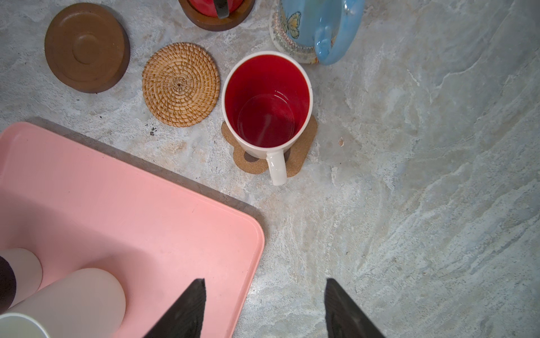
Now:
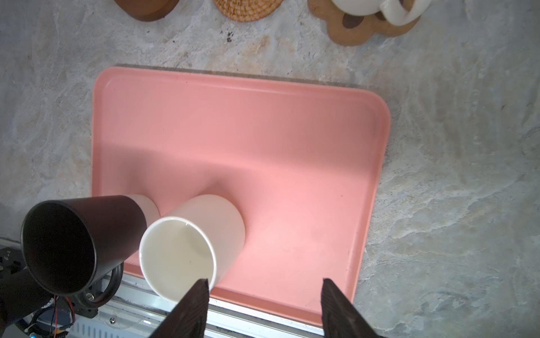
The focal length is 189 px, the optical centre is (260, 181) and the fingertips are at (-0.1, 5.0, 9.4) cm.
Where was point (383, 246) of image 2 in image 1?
out of view
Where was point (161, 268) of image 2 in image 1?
out of view
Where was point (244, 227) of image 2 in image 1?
[125, 305]
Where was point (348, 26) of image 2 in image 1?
[247, 160]
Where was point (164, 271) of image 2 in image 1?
out of view
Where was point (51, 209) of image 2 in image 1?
out of view
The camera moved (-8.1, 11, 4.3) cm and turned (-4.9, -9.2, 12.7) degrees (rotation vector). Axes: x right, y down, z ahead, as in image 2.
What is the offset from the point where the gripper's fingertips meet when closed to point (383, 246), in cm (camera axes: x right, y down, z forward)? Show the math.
Same point in image 1: out of view, so can't triangulate
Depth by eye ≈ 23.2 cm
Right of the camera ≈ 15.2 cm
Down from the camera ≈ 7.4 cm
From the fingertips = (right, down, depth) − fingertips = (15.2, 7.4, 23.2) − (-0.1, 5.0, 9.4) = (15.3, 2.4, 13.8) cm
Would the fingertips close on that exact spot? no
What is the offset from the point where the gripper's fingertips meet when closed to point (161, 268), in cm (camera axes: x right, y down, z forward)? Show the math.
Same point in image 1: out of view, so can't triangulate
Depth by eye ≈ 20.2 cm
Right of the camera ≈ -10.5 cm
Down from the camera ≈ 8.5 cm
From the fingertips = (right, down, depth) − fingertips = (-10.5, 8.5, 20.2) − (-0.1, 5.0, 9.4) = (-10.4, 3.5, 10.8) cm
Would the fingertips close on that exact spot? no
